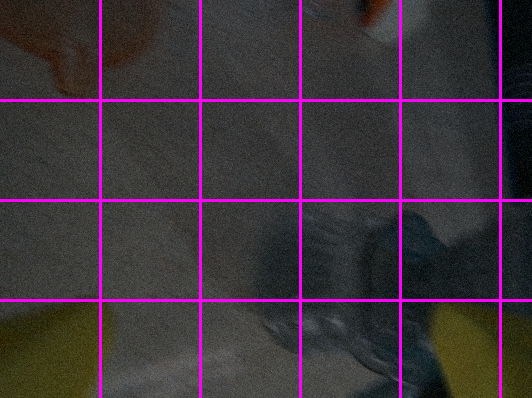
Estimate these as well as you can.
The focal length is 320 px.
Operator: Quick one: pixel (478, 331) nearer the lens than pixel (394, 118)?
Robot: Yes.
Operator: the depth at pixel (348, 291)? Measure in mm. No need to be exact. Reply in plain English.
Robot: The camera is separated from pixel (348, 291) by 181 millimeters.
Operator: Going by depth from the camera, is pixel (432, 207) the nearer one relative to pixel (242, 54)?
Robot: No.
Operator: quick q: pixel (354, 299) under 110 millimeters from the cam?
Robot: No.
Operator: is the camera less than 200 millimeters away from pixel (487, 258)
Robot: Yes.
